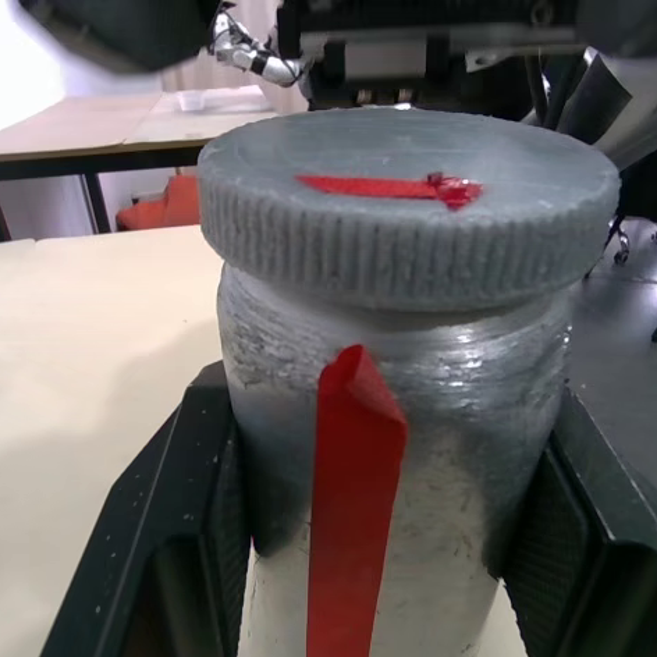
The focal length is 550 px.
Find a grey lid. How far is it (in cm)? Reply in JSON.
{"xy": [529, 237], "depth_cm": 5.4}
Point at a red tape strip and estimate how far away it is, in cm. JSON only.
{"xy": [347, 629], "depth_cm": 7.3}
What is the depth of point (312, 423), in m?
0.062
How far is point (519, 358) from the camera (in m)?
0.060
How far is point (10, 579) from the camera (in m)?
0.248
